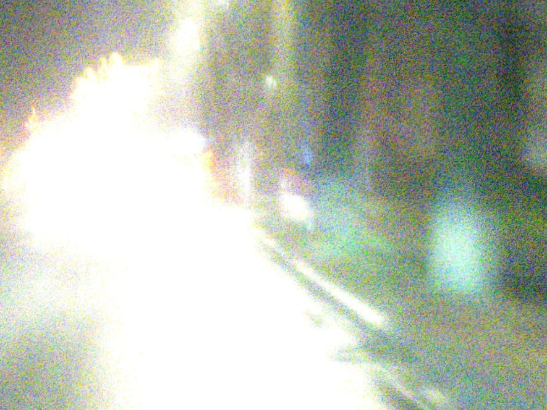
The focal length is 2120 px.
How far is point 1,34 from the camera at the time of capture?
69.5m

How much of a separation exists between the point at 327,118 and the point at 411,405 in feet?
71.7

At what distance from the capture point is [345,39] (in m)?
28.6

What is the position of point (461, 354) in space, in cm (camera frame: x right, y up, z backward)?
(127, -101, -1445)

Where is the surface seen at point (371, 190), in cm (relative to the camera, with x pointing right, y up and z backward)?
(134, 20, -2887)

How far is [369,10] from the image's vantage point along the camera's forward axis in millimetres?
28703

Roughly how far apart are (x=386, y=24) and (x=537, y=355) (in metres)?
15.2

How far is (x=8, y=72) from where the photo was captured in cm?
6928

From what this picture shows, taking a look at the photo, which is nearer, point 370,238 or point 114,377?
point 114,377

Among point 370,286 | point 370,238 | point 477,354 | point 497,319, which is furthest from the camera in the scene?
point 370,238

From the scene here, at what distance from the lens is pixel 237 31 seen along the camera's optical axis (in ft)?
214

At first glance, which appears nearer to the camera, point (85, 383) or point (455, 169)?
point (85, 383)

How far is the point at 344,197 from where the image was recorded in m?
28.8

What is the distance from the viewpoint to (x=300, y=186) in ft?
113

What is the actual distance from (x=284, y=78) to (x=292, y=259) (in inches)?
519

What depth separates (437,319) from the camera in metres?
16.8

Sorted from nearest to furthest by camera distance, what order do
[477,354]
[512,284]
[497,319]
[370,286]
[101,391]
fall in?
1. [101,391]
2. [477,354]
3. [497,319]
4. [512,284]
5. [370,286]

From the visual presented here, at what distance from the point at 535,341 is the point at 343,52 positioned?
14.3 m

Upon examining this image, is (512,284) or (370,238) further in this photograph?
(370,238)

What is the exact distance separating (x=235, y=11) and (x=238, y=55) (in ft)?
4.53

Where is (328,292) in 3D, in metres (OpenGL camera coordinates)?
(0.56, -0.89, -21.54)

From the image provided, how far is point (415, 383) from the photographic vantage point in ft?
45.4

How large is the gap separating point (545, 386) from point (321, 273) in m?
12.7
